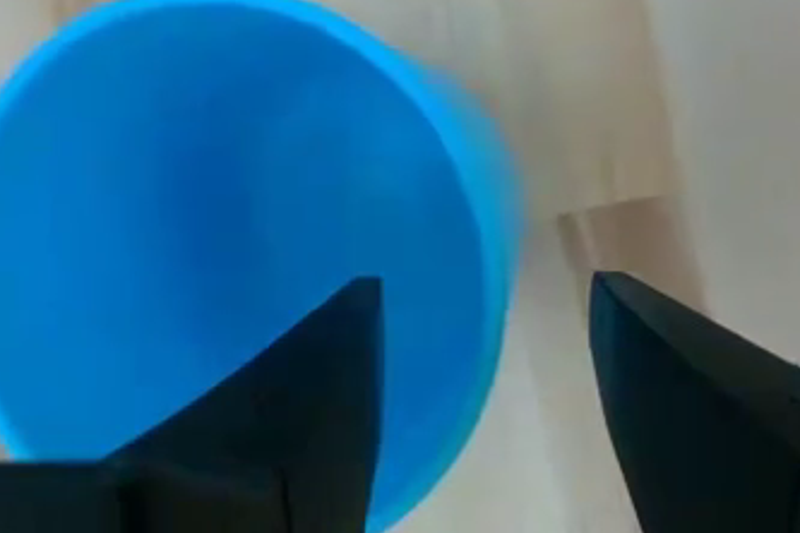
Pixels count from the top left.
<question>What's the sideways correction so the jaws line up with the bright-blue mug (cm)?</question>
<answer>5.3 cm to the left to line up with the bright-blue mug.</answer>
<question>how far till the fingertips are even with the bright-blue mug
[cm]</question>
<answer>6.9 cm in the pointing direction.</answer>
